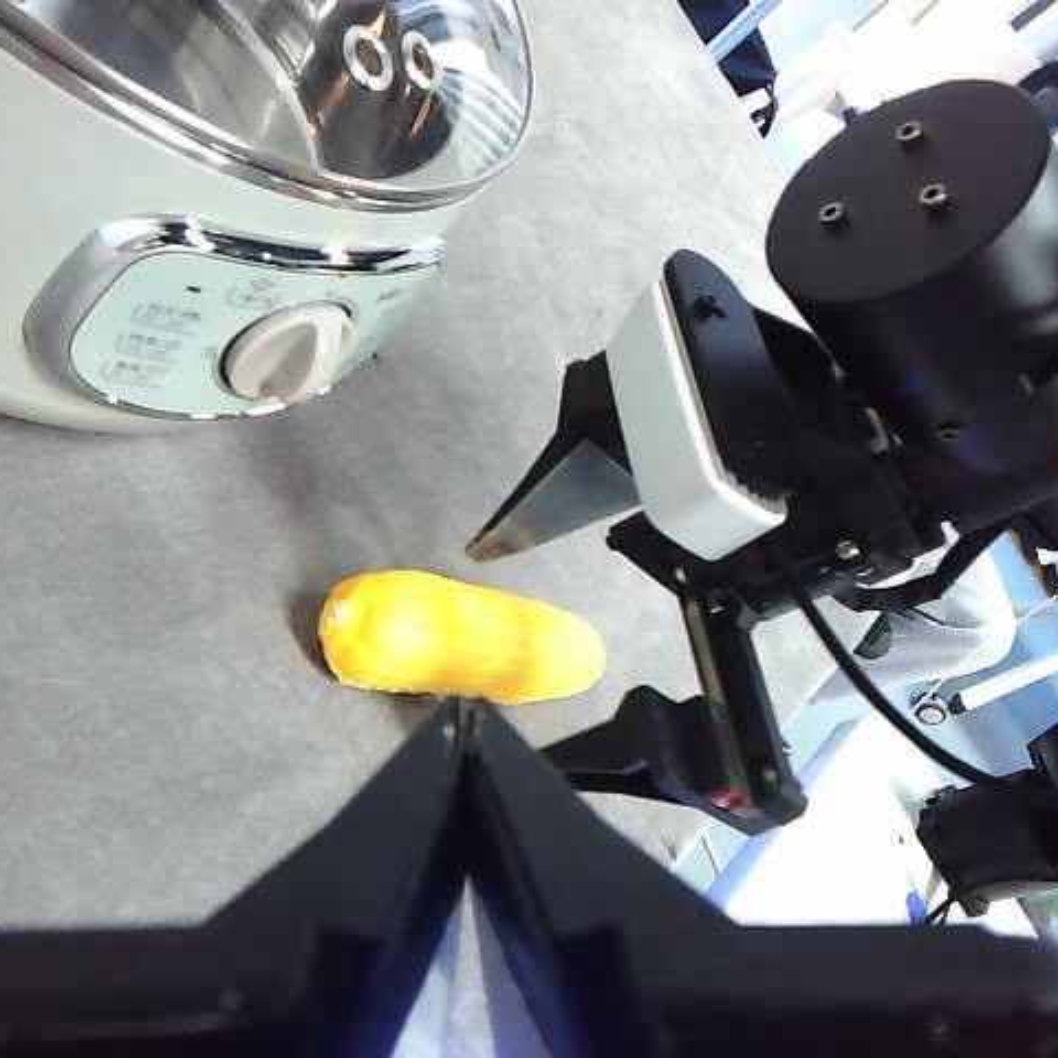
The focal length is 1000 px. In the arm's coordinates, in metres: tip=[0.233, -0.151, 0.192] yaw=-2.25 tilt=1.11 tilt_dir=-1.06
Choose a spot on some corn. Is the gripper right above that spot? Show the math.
Corn: pixel (400, 629)
Going straight down, the gripper lands at: (28, 988)
Offset right in the picture ≈ 0.083 m
Offset up in the picture ≈ 0.114 m
Picture right, in the arm's axes = (cos(yaw), sin(yaw)) = (cos(-2.25), sin(-2.25)) = (-0.628, -0.778)
Picture up, in the arm's axes = (-sin(yaw), cos(yaw)) = (0.778, -0.628)
Move = offset right × picture right + offset up × picture up = 0.083 × (-0.628, -0.778) + 0.114 × (0.778, -0.628) = (0.037, -0.136) m
Goal = tip + move = (0.233, -0.151) + (0.037, -0.136) = (0.270, -0.287) m
Distance to move = √(0.037² + (-0.136)²) = 0.141 m
Lined up (within 0.02 m)? 0.141 ≥ 0.02, so no
